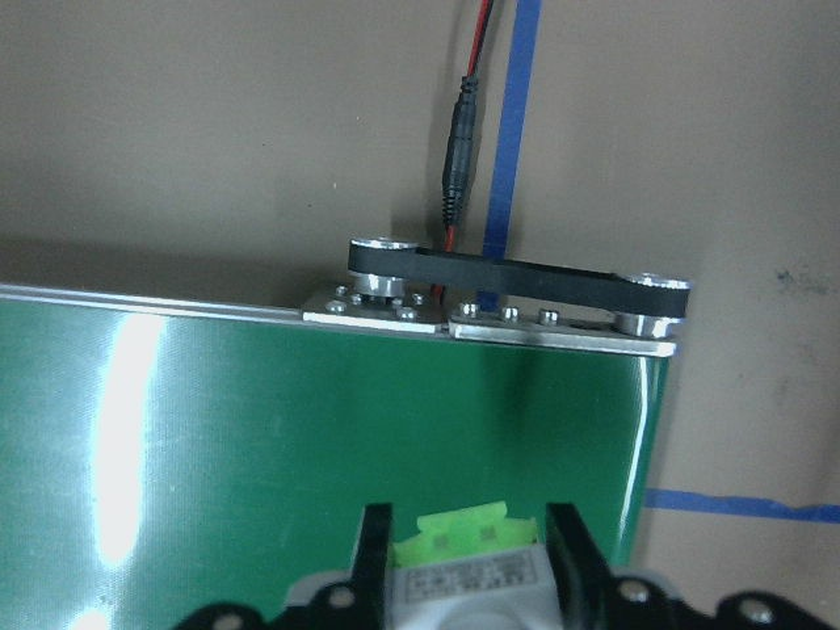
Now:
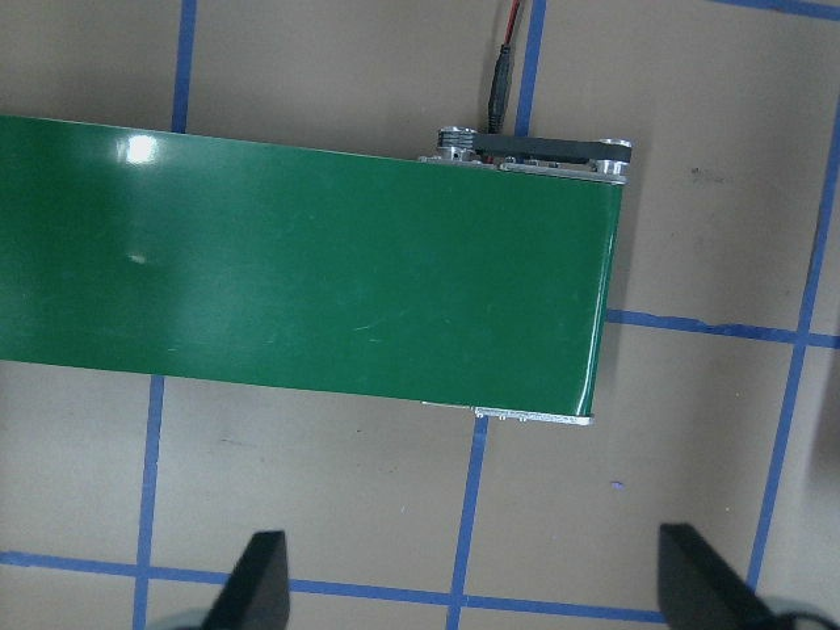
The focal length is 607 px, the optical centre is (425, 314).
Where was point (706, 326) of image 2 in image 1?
[786, 508]
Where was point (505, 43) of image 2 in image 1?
[469, 75]
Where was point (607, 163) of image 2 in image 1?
[642, 319]
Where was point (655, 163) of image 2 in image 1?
[719, 266]
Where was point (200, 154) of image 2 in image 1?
out of view
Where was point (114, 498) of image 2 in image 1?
out of view
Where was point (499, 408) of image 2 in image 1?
out of view
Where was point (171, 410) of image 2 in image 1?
out of view
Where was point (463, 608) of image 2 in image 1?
out of view
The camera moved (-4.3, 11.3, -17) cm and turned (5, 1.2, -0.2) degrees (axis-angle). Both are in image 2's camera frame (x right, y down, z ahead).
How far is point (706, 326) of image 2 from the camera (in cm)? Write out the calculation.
In image 1: (786, 508)
Lens distortion: small
Corrected for the turn = (786, 508) rotated by (-5, -1.2, 0.2) degrees = (780, 567)
Shift in y = 567 − 326 = 241 px
Pixels from centre = 567 − 314 = 253 px
Depth = (focal length × move down − pixels from centre × move ahead) ÷ shift = (607 × 11.3 − 253 × (-17)) ÷ 241 = (6859.1 − (-4301)) ÷ 241 = 11160.1 ÷ 241 = 46.3 cm
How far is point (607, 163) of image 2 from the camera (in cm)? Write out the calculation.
In image 1: (642, 319)
Lens distortion: small
Corrected for the turn = (642, 319) rotated by (-5, -1.2, 0.2) degrees = (629, 373)
Shift in y = 373 − 163 = 210 px
Pixels from centre = 373 − 314 = 59 px
Depth = (focal length × move down − pixels from centre × move ahead) ÷ shift = (607 × 11.3 − 59 × (-17)) ÷ 210 = (6859.1 − (-1003)) ÷ 210 = 7862.1 ÷ 210 = 37.4 cm
